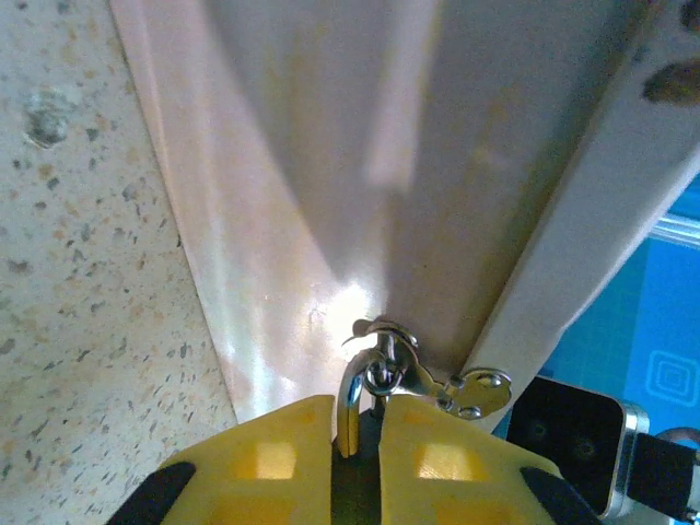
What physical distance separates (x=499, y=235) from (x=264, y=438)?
0.050 metres

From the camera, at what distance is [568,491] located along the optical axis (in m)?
0.057

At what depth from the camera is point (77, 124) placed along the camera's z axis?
67 mm

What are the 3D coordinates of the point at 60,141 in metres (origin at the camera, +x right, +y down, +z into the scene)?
(-0.045, -0.019, 0.065)

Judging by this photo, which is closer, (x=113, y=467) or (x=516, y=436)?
(x=113, y=467)

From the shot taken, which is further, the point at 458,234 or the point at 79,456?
the point at 79,456

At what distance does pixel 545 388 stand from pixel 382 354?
0.116m

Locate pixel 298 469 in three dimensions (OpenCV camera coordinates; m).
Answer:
(-0.008, 0.031, 0.064)

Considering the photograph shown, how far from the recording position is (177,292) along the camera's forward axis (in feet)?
0.354

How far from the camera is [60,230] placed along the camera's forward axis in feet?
0.228

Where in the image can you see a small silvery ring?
(383,377)

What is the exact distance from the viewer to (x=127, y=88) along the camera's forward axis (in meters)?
0.074

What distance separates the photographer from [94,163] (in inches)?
2.83

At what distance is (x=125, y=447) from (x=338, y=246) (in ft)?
0.258

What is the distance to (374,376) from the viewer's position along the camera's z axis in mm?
83

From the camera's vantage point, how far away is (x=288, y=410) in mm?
81

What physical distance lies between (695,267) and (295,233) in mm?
908

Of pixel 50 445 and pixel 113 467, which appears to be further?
pixel 113 467
